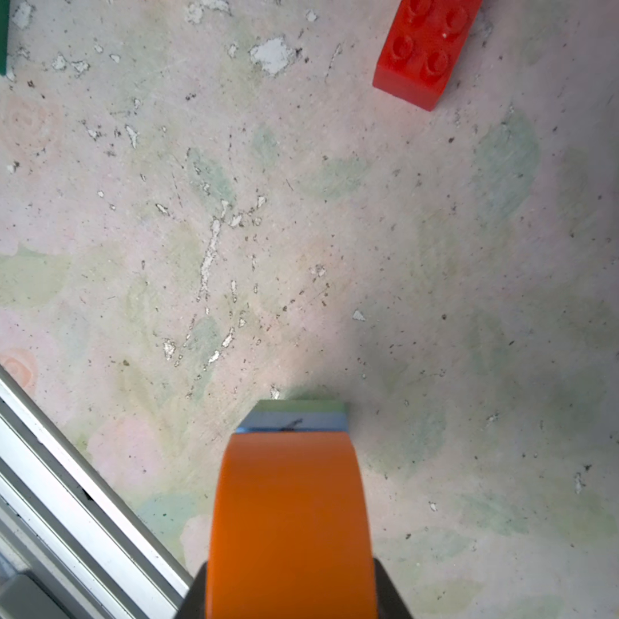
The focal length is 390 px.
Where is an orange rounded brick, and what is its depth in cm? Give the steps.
Pixel: (289, 536)
Endpoints: (209, 558), (372, 558)
Apparent size = 372 - 209 = 163 px
Actual size ~ 3.1 cm
Distance from the camera = focal length * actual size / apparent size = 390 * 3.1 / 163 = 7.4 cm
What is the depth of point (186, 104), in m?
0.201
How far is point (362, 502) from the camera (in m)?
0.081
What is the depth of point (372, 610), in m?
0.072
